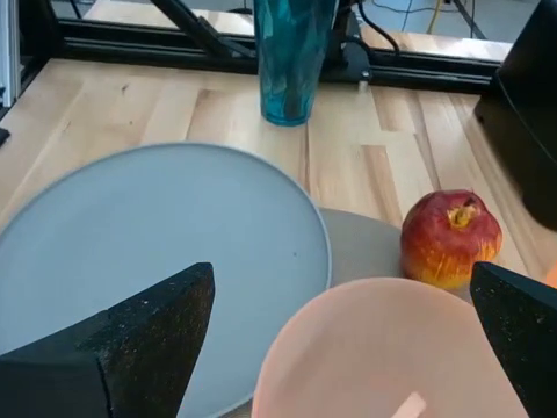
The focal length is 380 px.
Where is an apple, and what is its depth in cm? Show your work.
Location: (451, 232)
Endpoints: (400, 239), (501, 239)
Size in the image = 501 - 400 = 101 px
Actual size ≈ 7.4 cm
Depth = focal length × actual size / size in the image = 380 × 7.4 / 101 = 27.8 cm
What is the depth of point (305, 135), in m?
0.449
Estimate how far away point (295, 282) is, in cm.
31.2
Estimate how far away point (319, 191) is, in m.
0.392
